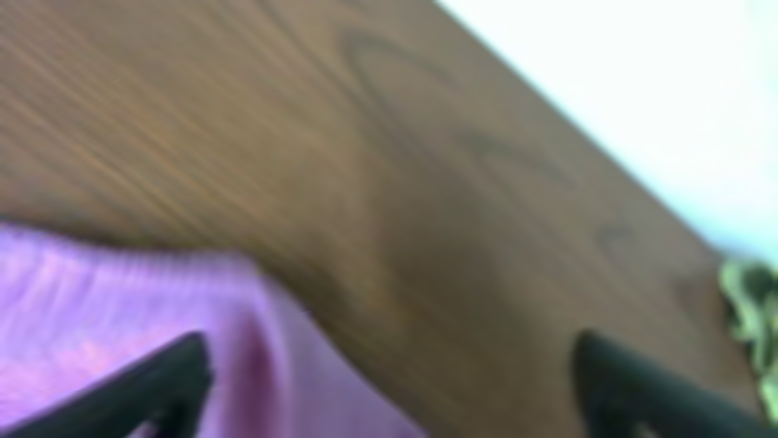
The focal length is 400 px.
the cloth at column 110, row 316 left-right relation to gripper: Left
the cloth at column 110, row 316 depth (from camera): 15.1 cm
